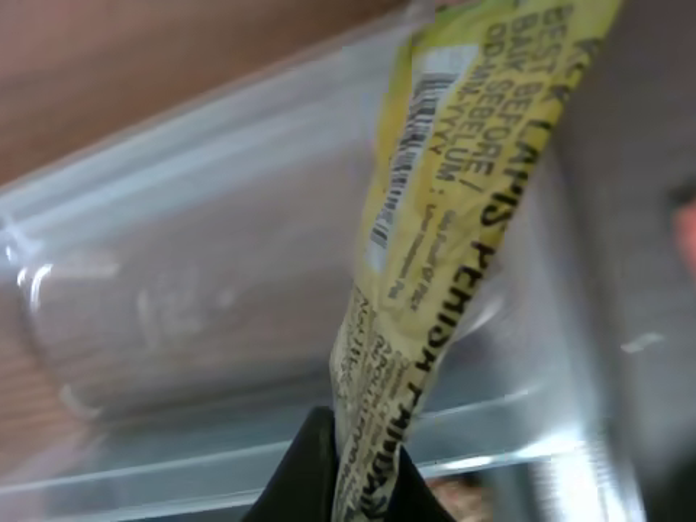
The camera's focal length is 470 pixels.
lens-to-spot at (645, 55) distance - 19.5 centimeters
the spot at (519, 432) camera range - 22.8 centimeters
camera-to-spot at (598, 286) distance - 21.1 centimeters
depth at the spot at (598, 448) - 22.0 centimeters
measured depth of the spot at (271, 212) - 24.8 centimeters
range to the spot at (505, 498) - 23.3 centimeters
